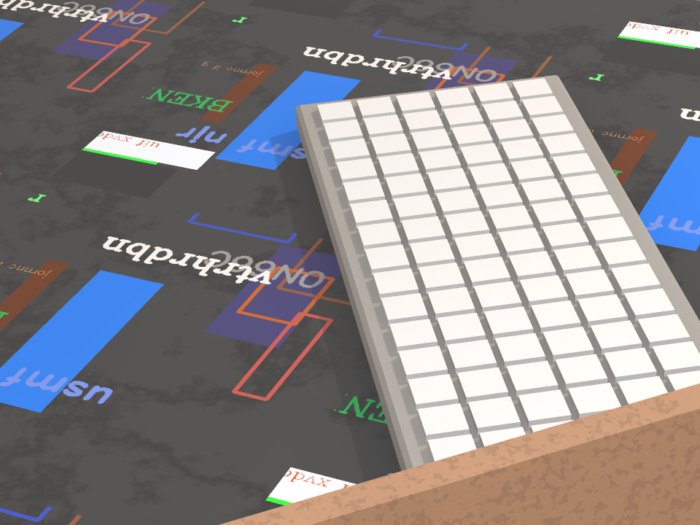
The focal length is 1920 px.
1. What's the camera depth reading for the keyboard near (493, 264)?
78.8 cm
2. What's the camera depth reading for pixel (358, 47)?
100.2 cm
3. What's the camera depth reading for pixel (581, 294)?
76.6 cm
